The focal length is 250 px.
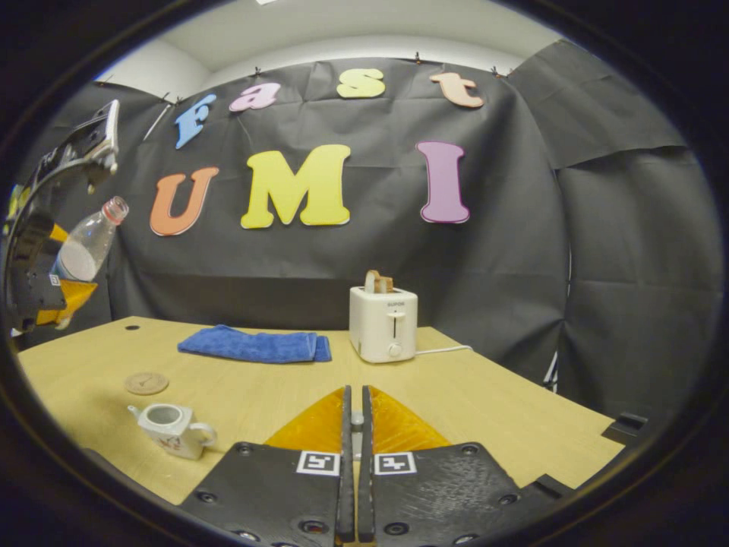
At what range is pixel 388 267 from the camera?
0.716 meters

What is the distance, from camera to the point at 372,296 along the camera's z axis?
0.497 meters

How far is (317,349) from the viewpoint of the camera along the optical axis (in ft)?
1.761

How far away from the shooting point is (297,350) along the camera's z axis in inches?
20.02

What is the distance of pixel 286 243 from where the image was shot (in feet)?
2.341

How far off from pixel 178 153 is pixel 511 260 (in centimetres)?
137.7

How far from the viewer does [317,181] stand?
0.715 metres

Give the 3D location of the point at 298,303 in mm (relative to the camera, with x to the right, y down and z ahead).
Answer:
(-198, 103, 713)

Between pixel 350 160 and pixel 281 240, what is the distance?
0.366m

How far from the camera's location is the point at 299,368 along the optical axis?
45.7 centimetres

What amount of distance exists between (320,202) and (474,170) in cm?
50.4

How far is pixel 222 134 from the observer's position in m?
0.717

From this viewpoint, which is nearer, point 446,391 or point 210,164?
point 446,391

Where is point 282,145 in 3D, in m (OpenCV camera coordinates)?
(-0.286, -0.515, 0.718)

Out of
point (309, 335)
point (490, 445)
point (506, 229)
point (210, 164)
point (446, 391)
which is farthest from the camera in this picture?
point (210, 164)

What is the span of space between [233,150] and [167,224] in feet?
1.324

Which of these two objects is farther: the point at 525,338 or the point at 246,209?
the point at 246,209
